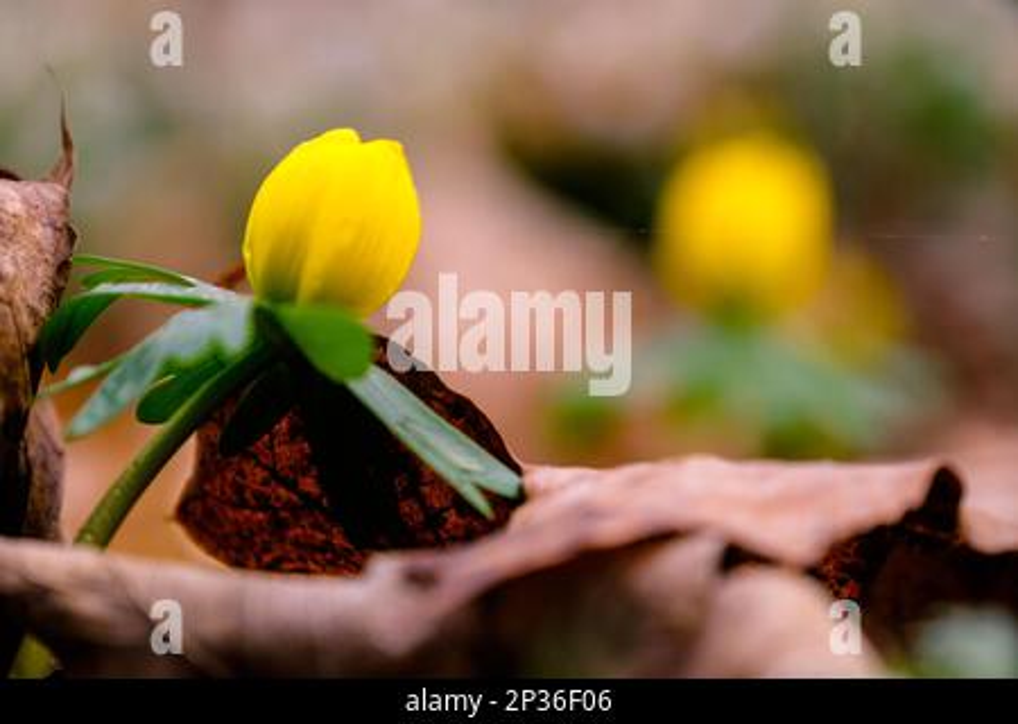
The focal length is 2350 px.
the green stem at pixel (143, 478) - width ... 0.3 cm
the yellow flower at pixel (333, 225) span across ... 1.8 cm
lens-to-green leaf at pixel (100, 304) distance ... 25.5 cm
